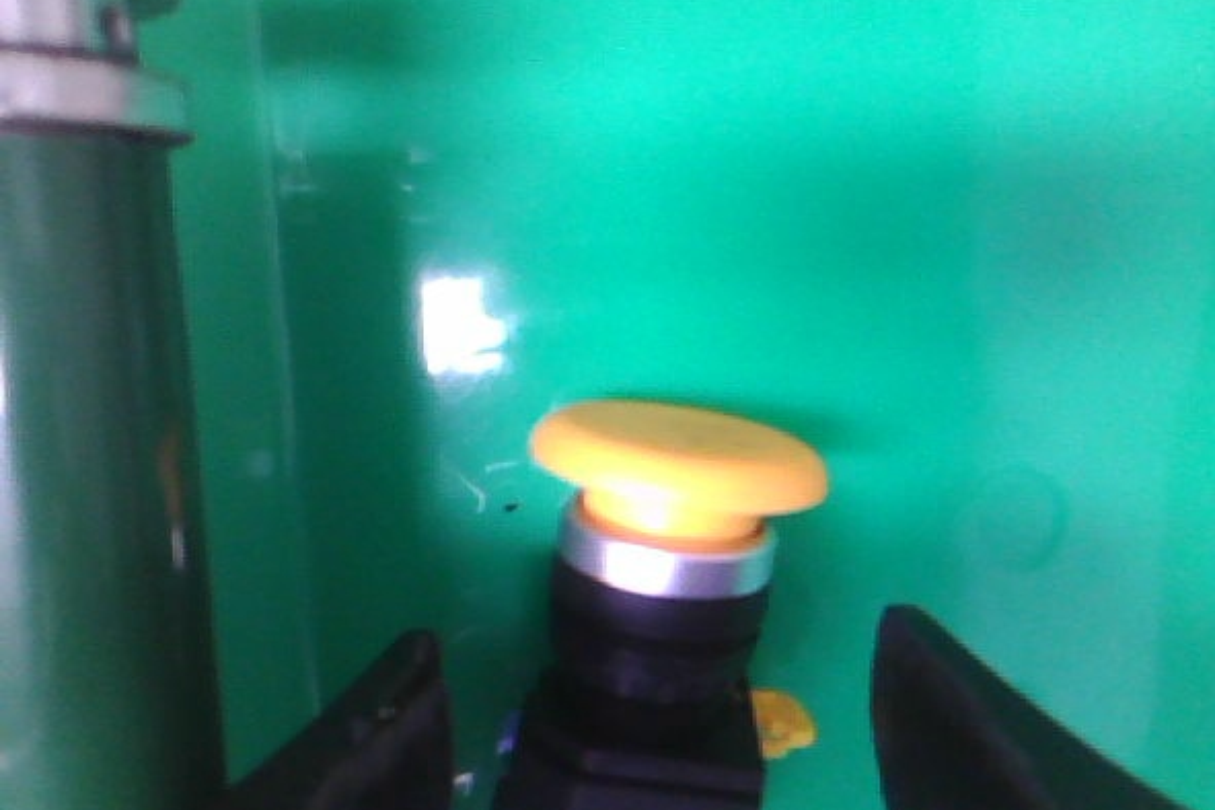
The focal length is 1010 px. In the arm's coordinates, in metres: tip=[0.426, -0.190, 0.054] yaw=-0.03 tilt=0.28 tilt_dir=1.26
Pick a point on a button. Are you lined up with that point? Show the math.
Button: pixel (679, 465)
Going straight down, the gripper lands at: (672, 680)
Error right in the picture ≈ 0.002 m
Error up in the picture ≈ 0.026 m
Picture right, in the arm's axes = (cos(yaw), sin(yaw)) = (cos(-0.03), sin(-0.03)) = (1.000, -0.030)
Picture up, in the arm's axes = (-sin(yaw), cos(yaw)) = (0.030, 1.000)
Move = error right * picture right + error up * picture up = 0.002 * (1.000, -0.030) + 0.026 * (0.030, 1.000) = (0.003, 0.026) m
Target = tip + move = (0.426, -0.190) + (0.003, 0.026) = (0.429, -0.164) m
Length of the move = sqrt(0.003^2 + 0.026^2) = 0.026 m
Lined up (within 0.02 m)? 0.026 >= 0.02, so no
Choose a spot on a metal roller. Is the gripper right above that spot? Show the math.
Metal roller: pixel (83, 469)
Going straight down, the gripper lands at: (672, 680)
Error right in the picture ≈ -0.050 m
Error up in the picture ≈ 0.033 m
Picture right, in the arm's axes = (cos(yaw), sin(yaw)) = (cos(-0.03), sin(-0.03)) = (1.000, -0.030)
Picture up, in the arm's axes = (-sin(yaw), cos(yaw)) = (0.030, 1.000)
Move = error right * picture right + error up * picture up = -0.050 * (1.000, -0.030) + 0.033 * (0.030, 1.000) = (-0.049, 0.035) m
Target = tip + move = (0.426, -0.190) + (-0.049, 0.035) = (0.377, -0.155) m
Length of the move = sqrt((-0.049)^2 + 0.035^2) = 0.060 m
Lined up (within 0.02 m)? 0.060 >= 0.02, so no
